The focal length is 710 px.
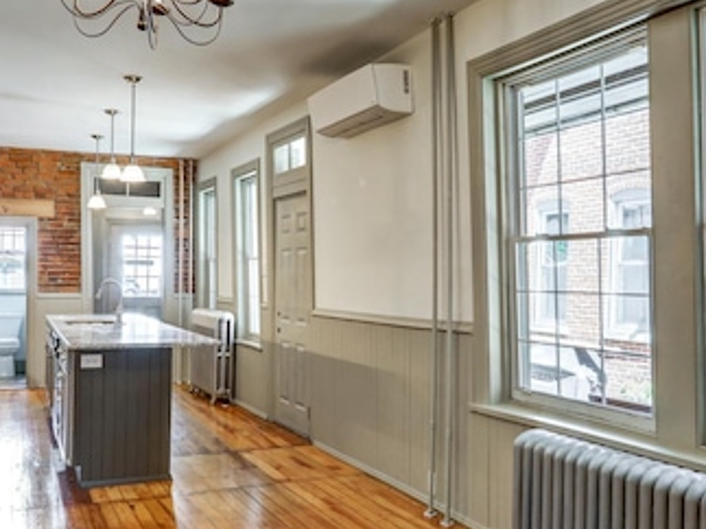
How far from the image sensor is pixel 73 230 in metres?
8.17

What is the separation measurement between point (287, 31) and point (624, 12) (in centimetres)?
200

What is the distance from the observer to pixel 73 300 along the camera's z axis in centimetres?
811

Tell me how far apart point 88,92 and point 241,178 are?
190 centimetres

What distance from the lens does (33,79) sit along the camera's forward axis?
5.19 metres

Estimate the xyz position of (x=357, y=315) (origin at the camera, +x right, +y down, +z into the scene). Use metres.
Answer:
(0.03, 0.36, 4.88)

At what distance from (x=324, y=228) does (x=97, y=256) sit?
3929 millimetres

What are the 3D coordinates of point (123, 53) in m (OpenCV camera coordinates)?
(-1.46, -1.33, 4.58)

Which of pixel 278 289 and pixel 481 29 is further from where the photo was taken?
pixel 278 289

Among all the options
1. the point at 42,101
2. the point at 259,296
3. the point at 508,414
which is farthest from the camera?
the point at 259,296

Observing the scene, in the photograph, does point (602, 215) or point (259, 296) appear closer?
point (602, 215)

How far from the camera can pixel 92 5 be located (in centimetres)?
377

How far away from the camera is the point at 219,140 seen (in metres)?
7.53

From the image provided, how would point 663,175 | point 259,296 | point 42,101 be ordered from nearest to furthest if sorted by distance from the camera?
point 663,175 → point 42,101 → point 259,296

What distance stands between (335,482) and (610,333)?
220cm

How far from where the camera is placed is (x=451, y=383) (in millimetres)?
3828

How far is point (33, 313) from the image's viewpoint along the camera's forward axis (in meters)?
7.99

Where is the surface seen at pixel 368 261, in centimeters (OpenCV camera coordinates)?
(10, -1, 475)

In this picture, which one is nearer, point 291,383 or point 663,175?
point 663,175

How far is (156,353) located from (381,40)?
7.78 feet

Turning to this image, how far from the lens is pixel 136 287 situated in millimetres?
8407

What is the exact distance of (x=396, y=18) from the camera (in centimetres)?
403

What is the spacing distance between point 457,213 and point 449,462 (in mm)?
1339
